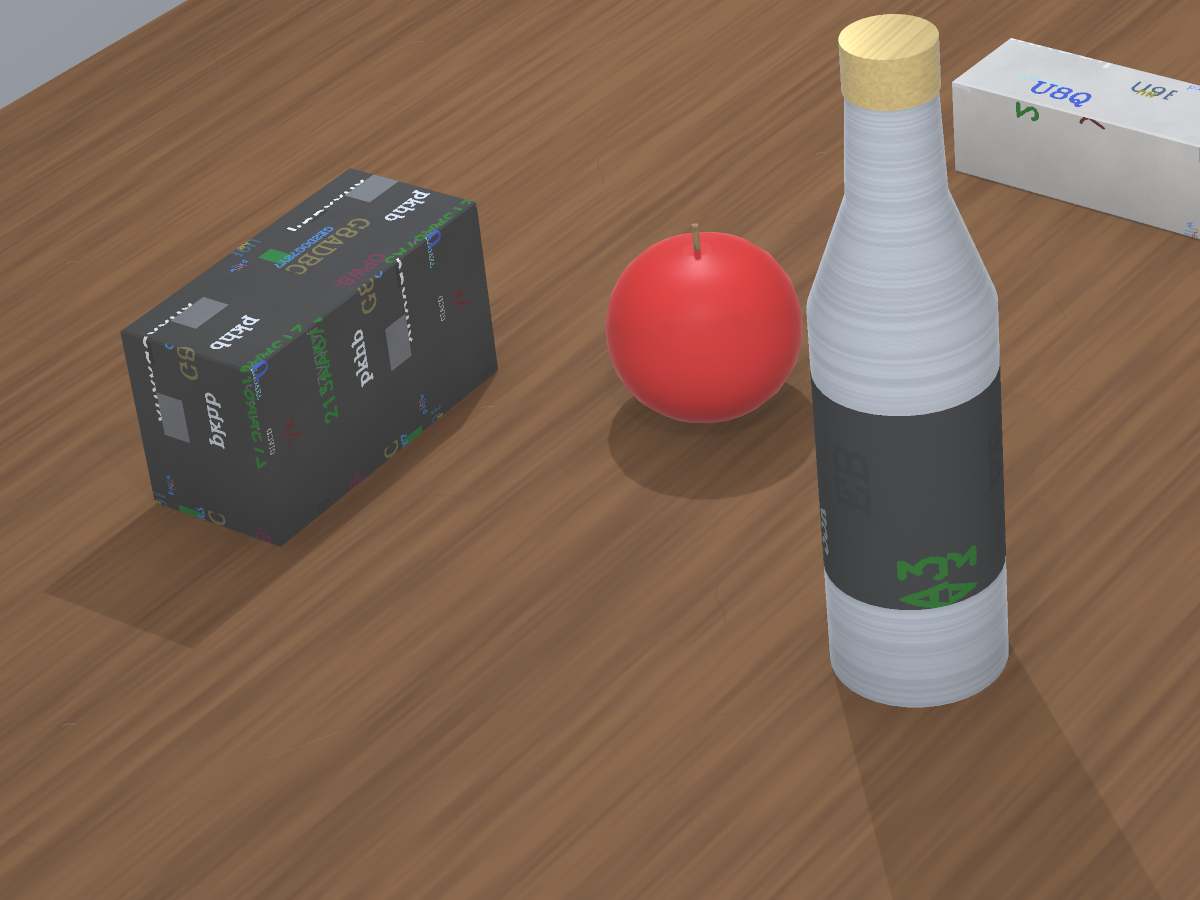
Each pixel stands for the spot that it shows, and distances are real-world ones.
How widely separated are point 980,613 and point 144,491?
33.9cm

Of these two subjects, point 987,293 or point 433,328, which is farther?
point 433,328

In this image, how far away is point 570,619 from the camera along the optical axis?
1.154 metres

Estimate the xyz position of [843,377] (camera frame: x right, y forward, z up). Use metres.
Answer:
(0.076, 1.033, 0.023)

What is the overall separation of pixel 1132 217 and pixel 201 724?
45.3 centimetres

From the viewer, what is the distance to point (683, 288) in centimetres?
120.9

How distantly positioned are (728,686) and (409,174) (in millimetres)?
396

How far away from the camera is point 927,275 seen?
101.4 cm

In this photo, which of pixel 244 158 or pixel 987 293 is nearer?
pixel 987 293

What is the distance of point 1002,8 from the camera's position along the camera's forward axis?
1512 mm

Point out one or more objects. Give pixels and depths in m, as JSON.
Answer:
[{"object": "bottle", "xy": [906, 395], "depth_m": 1.027}]

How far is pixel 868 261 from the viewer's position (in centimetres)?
101.5

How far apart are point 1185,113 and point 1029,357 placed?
0.135m

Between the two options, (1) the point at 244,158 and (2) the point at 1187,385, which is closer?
(2) the point at 1187,385

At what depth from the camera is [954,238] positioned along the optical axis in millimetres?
1018

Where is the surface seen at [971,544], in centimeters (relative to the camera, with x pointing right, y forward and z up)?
(11.9, 106.5, -3.0)

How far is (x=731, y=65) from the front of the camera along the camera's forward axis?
149.0 cm

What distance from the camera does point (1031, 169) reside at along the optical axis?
1.364 metres
